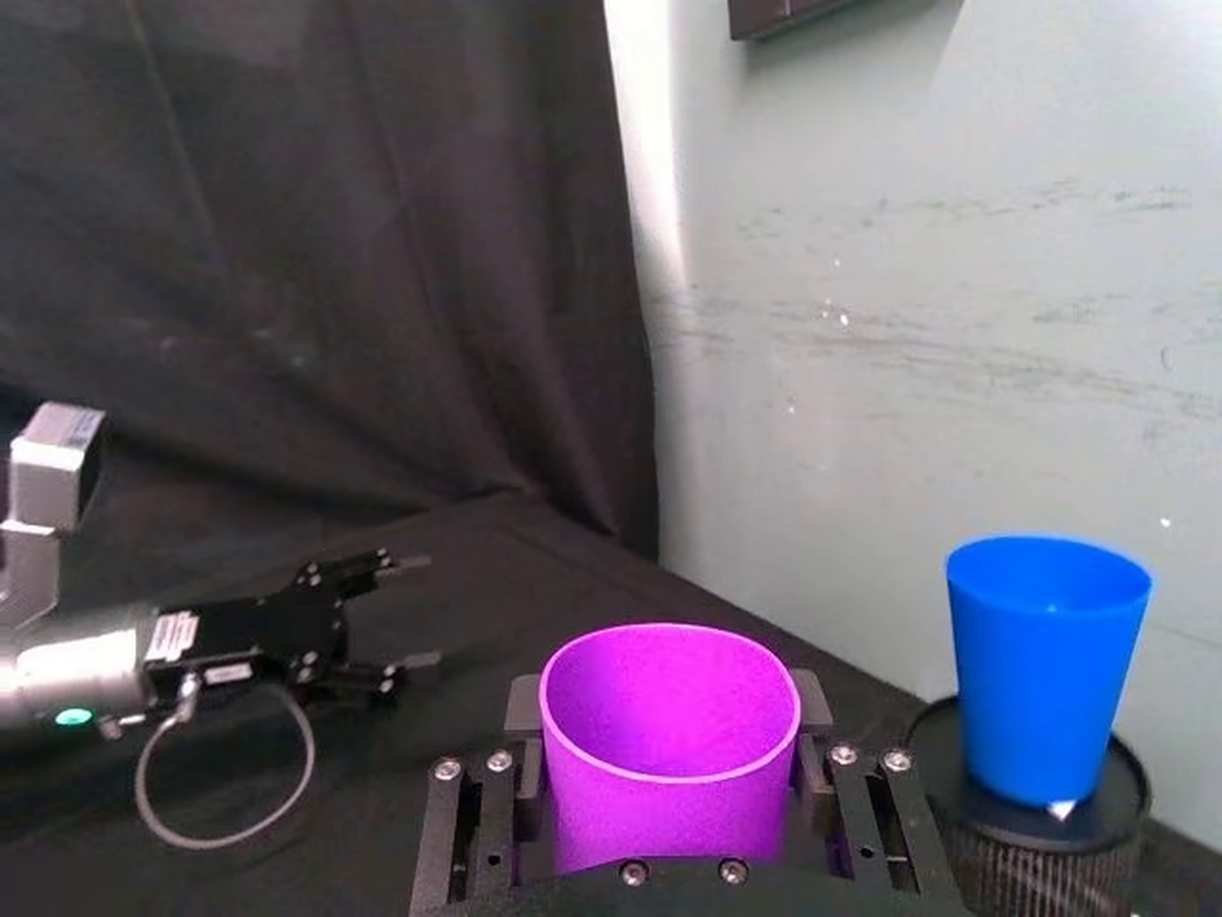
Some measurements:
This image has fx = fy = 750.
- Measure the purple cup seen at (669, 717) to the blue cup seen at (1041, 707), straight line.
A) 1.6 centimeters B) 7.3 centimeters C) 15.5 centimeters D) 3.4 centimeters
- C)
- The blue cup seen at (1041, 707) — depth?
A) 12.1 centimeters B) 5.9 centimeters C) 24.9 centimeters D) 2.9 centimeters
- C)
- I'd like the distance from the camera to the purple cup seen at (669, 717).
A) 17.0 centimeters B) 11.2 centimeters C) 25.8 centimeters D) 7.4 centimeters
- A)
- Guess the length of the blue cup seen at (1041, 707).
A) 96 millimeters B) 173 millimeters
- A)
